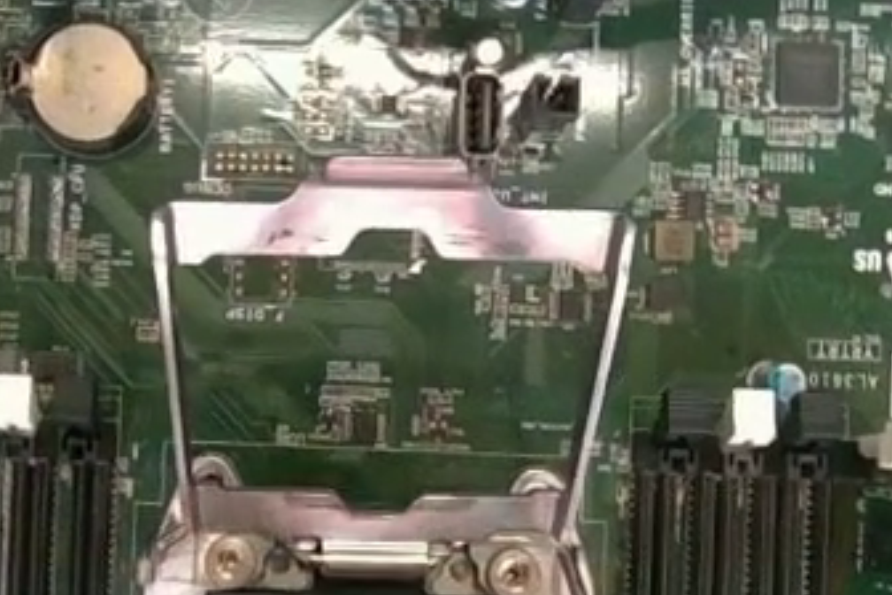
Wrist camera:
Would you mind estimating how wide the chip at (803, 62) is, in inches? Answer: 0.5 in.
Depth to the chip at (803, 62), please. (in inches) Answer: 7.1 in.
